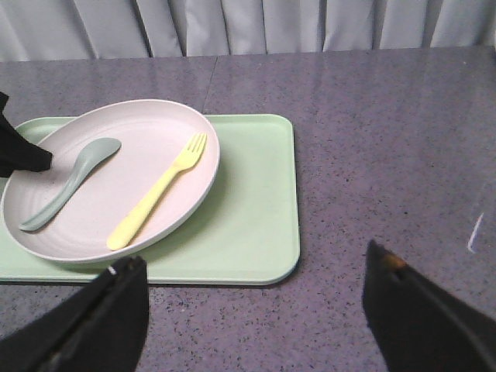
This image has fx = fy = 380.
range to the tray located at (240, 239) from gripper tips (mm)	249
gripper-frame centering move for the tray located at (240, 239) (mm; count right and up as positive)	[-9, -113]
